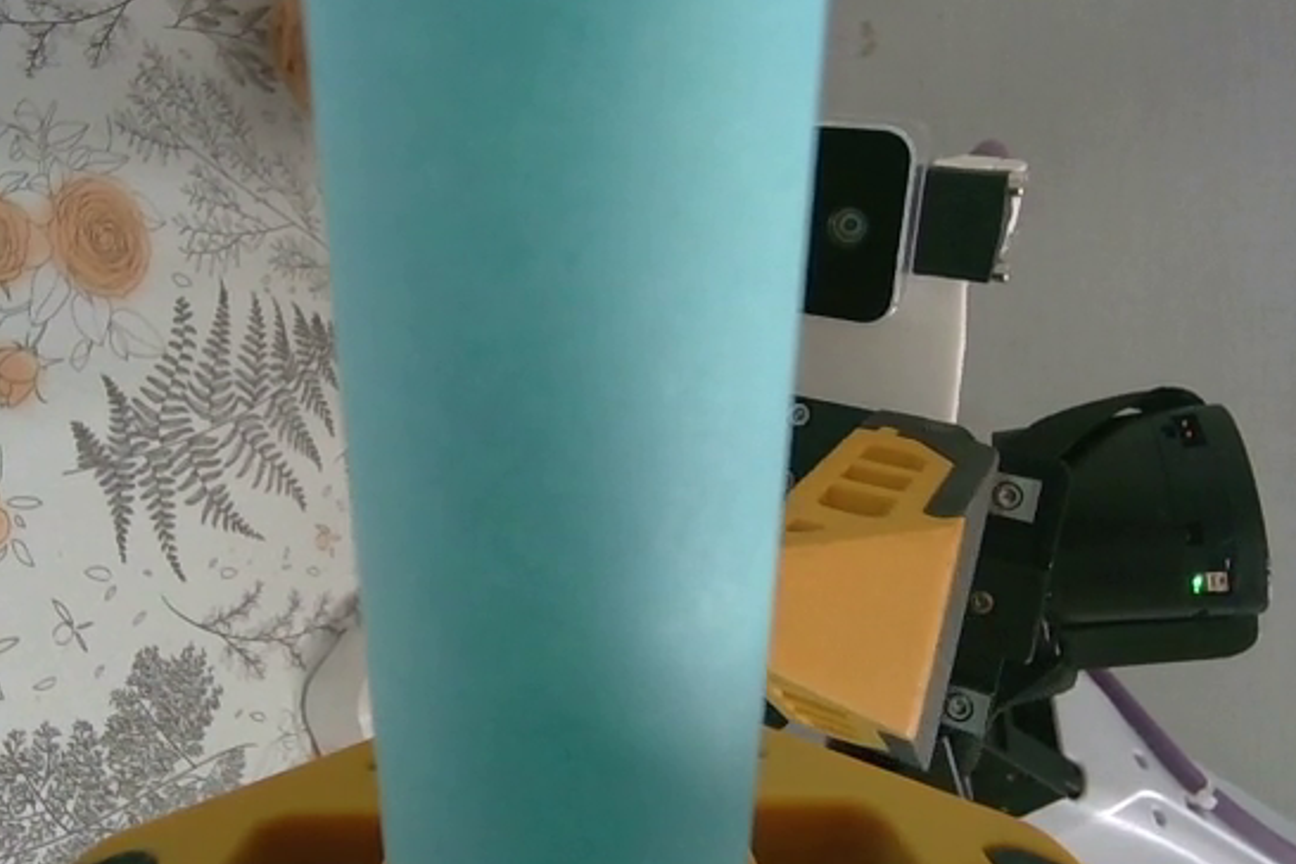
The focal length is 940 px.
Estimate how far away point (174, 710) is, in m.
0.321
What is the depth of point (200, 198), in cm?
34.5
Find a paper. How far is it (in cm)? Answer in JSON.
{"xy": [570, 378], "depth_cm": 4.2}
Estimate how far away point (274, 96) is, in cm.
38.8
